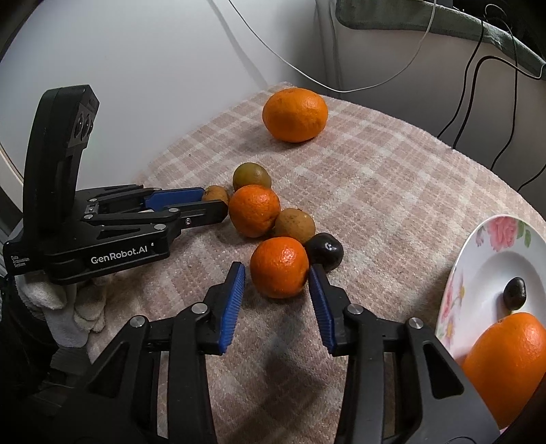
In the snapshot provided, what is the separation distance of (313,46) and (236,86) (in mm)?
209

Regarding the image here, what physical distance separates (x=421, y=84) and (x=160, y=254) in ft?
1.432

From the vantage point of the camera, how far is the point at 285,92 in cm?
19.9

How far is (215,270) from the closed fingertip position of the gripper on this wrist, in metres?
0.048

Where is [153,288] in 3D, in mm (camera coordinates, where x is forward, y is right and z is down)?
(145, -100, 60)

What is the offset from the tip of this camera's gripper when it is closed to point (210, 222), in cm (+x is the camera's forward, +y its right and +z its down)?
(3.1, -5.1, -3.2)

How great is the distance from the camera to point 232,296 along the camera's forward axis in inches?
3.49

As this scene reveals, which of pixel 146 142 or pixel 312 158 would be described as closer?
pixel 312 158

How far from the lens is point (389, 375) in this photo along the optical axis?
0.083 m

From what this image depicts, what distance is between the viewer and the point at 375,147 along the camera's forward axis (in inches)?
7.74

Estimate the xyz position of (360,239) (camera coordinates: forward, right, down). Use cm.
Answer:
(14.3, 6.2, 1.7)

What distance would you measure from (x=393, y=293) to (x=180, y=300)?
0.489 feet

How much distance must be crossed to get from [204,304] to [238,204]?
8.0 centimetres

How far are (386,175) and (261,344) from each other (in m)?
0.172

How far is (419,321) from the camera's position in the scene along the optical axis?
2.45 inches

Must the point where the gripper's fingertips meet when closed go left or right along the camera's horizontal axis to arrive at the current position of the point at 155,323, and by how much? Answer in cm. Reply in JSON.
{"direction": "left", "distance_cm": 5.0}

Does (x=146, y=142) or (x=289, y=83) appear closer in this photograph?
(x=146, y=142)

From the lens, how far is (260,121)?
27.0cm

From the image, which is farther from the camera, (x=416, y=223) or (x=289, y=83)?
(x=289, y=83)

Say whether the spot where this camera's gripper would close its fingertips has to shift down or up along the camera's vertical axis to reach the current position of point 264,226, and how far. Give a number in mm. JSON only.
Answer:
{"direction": "up", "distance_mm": 29}

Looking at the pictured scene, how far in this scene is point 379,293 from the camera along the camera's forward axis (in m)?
0.116

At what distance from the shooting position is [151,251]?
9.7 cm

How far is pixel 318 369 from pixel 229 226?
0.125 metres

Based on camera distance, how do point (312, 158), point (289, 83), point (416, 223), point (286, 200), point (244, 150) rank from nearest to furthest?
point (416, 223) < point (286, 200) < point (312, 158) < point (244, 150) < point (289, 83)

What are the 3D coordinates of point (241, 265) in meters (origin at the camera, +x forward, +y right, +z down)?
(0.116, -0.019, 0.028)

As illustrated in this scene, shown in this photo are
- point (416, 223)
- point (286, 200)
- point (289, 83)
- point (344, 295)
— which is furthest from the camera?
point (289, 83)

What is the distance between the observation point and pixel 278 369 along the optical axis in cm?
9.9
